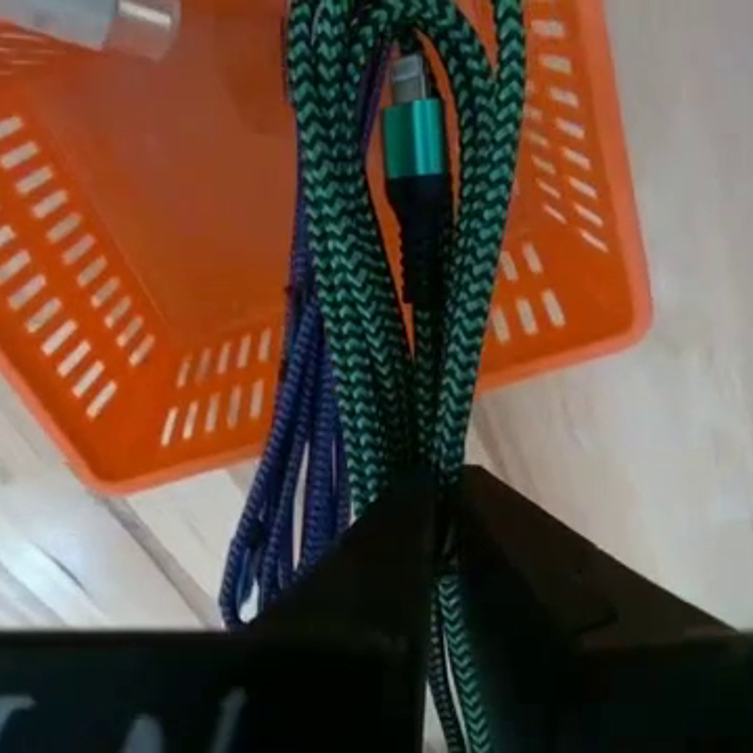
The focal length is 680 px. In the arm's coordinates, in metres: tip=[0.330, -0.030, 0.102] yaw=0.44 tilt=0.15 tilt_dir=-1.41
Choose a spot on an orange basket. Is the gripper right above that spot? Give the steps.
Orange basket: pixel (72, 170)
Spot straight below the gripper: (435, 267)
Gap right in the image ≈ -0.103 m
Gap up in the image ≈ 0.032 m
Image right, in the arm's axes = (cos(yaw), sin(yaw)) = (cos(0.44), sin(0.44)) = (0.905, 0.426)
Image up, in the arm's axes = (-sin(yaw), cos(yaw)) = (-0.426, 0.905)
Move = gap right * image right + gap up * image up = -0.103 * (0.905, 0.426) + 0.032 * (-0.426, 0.905) = (-0.107, -0.015) m
New position = tip + move = (0.330, -0.030) + (-0.107, -0.015) = (0.223, -0.045) m
Length of the move = sqrt((-0.107)^2 + (-0.015)^2) = 0.108 m
Lined up (within 0.02 m)? 0.108 >= 0.02, so no
